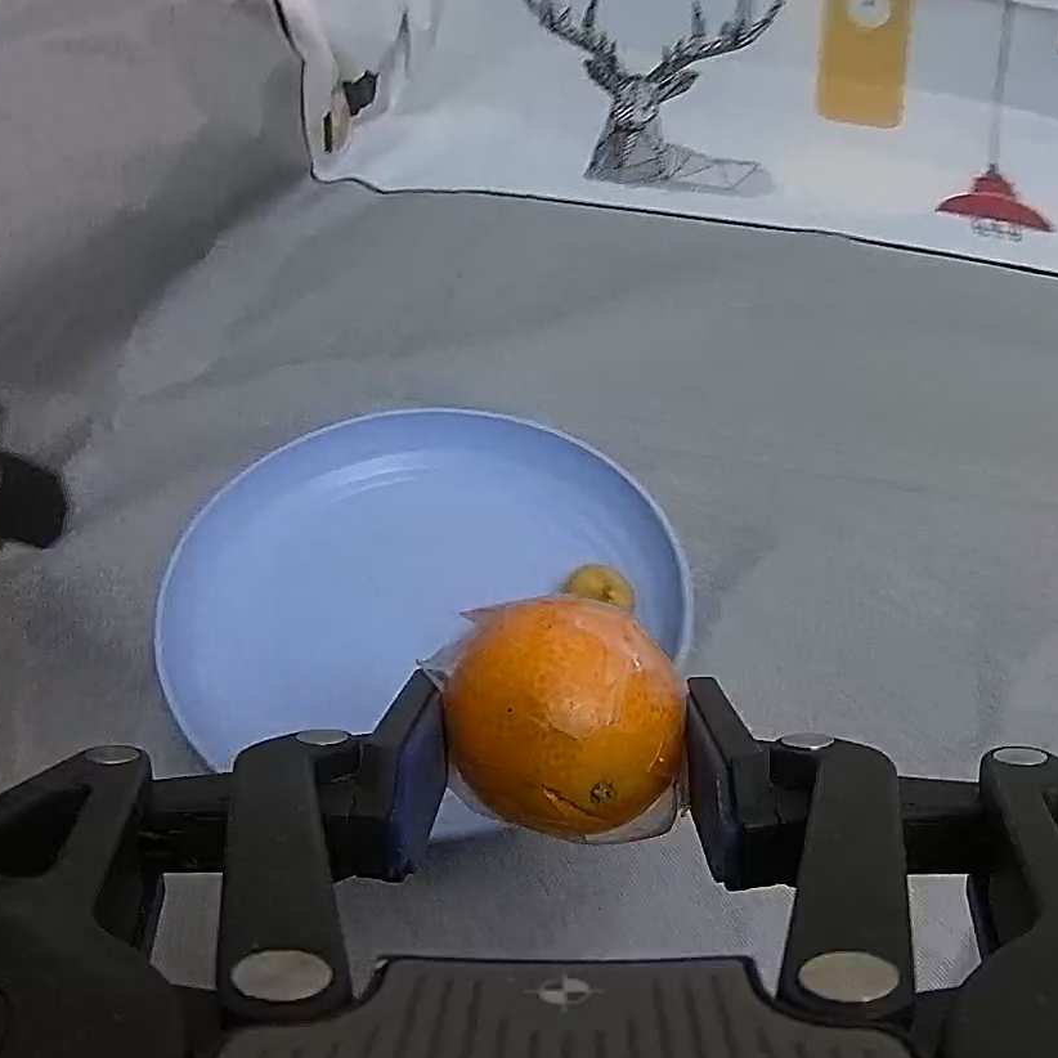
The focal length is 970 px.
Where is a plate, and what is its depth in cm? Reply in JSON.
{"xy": [353, 546], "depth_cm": 38.9}
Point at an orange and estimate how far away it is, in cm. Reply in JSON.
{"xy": [560, 703], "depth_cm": 12.1}
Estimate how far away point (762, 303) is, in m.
0.518
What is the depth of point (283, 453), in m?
0.400
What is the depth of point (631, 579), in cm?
37.1
